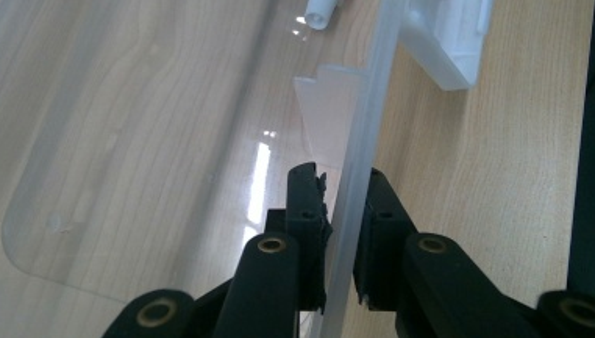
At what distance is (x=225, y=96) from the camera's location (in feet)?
0.62

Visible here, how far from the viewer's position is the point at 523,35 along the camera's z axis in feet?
0.59

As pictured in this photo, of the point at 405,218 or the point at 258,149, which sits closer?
the point at 405,218

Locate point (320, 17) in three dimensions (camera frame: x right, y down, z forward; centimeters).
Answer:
(1.3, -8.4, 18.9)

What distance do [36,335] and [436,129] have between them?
0.758 ft

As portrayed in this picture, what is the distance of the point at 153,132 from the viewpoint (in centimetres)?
19.0

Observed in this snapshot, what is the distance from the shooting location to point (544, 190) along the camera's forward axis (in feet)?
0.54

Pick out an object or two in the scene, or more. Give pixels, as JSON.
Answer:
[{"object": "latch", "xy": [450, 38]}]

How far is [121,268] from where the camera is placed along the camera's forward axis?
175 millimetres

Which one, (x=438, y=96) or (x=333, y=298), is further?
(x=438, y=96)

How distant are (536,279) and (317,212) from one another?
13.6 centimetres

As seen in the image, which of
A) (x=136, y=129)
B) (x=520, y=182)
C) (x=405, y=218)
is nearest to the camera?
(x=405, y=218)

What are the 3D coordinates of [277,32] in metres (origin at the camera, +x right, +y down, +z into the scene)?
(-0.012, -0.079, 0.195)

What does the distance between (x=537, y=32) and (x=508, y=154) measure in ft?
0.23

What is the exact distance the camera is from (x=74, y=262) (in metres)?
0.18

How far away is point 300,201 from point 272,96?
112 millimetres

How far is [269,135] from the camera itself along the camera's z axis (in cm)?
18.3

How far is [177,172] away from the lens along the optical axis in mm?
183
